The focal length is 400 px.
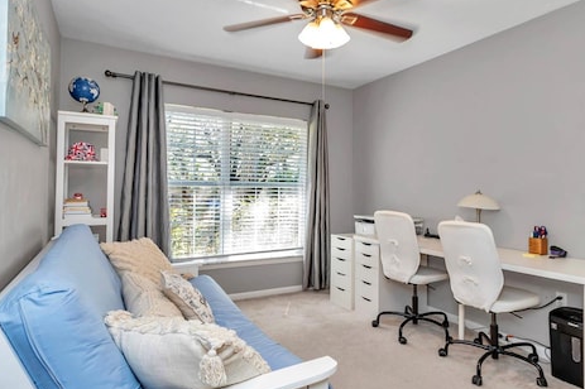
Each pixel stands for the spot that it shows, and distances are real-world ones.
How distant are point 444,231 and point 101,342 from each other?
81.9 inches

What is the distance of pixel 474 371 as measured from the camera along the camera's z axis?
2499mm

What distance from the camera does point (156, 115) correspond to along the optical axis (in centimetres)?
372

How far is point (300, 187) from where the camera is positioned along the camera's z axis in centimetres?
460

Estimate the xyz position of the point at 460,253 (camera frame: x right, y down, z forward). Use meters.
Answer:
(1.08, 0.37, 2.47)

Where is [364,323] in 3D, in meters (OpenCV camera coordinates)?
(0.63, 1.11, 3.43)

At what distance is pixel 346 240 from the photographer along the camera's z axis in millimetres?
3922

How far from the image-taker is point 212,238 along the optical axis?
4165mm

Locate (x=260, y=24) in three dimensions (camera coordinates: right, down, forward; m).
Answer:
(-0.19, -1.05, 2.43)

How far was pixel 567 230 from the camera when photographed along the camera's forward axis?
258cm

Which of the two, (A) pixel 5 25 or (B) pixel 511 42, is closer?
(A) pixel 5 25

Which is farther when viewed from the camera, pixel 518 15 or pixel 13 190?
pixel 518 15

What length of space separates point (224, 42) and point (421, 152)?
2103mm

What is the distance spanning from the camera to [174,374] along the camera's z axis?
3.53 ft

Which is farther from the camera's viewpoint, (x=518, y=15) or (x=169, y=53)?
(x=169, y=53)

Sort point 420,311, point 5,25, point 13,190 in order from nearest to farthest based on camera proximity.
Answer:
point 5,25 → point 13,190 → point 420,311

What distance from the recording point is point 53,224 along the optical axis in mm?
3072

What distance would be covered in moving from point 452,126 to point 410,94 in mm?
692

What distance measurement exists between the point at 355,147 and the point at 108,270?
351cm

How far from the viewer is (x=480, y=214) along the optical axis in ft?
10.5

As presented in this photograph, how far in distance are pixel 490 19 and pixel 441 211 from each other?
167 centimetres

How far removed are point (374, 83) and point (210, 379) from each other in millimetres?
4029

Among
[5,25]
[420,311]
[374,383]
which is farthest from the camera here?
[420,311]
